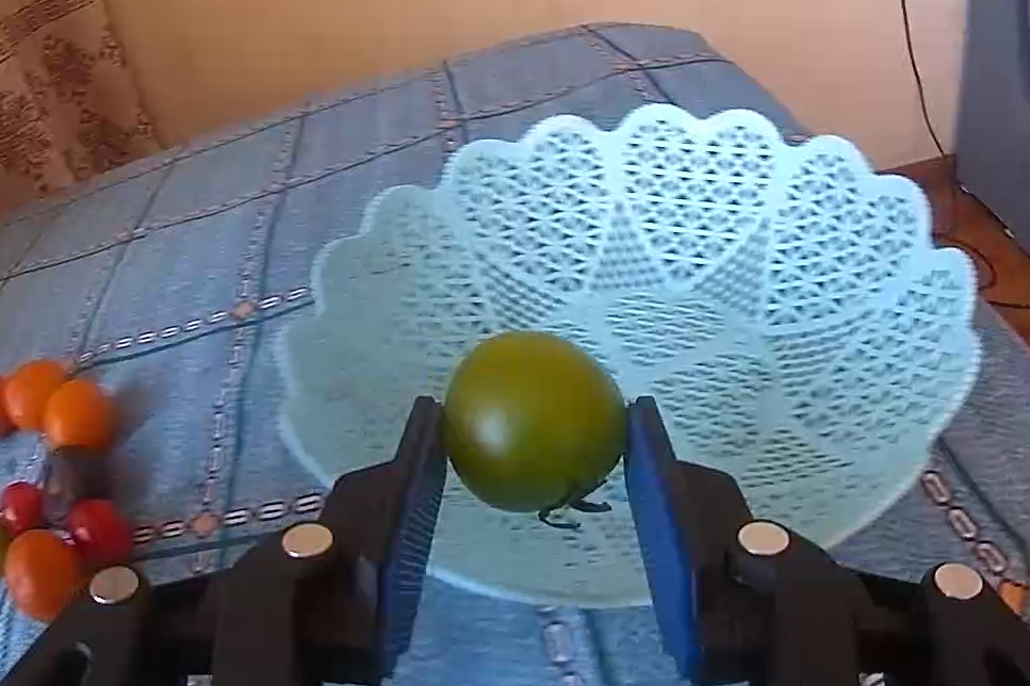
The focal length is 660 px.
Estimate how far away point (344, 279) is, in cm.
23.5
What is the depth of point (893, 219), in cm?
19.4
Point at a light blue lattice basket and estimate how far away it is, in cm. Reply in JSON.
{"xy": [758, 283], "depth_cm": 24.1}
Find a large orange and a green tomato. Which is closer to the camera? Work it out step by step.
Large orange: pixel (43, 572), depth ≈ 17.2 cm
Green tomato: pixel (534, 419), depth ≈ 10.5 cm
Compare the depths: 10.5 < 17.2
Closer: green tomato
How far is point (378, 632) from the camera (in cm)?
6.7
